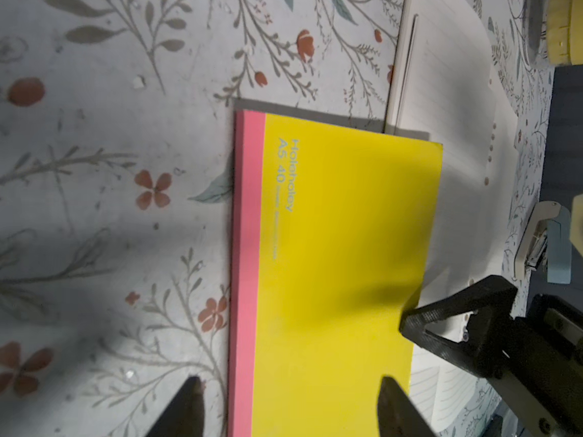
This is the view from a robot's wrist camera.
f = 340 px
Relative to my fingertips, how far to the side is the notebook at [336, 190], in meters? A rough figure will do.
0.02 meters to the right.
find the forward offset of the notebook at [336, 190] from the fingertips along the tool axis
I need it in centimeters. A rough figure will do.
8 centimeters.
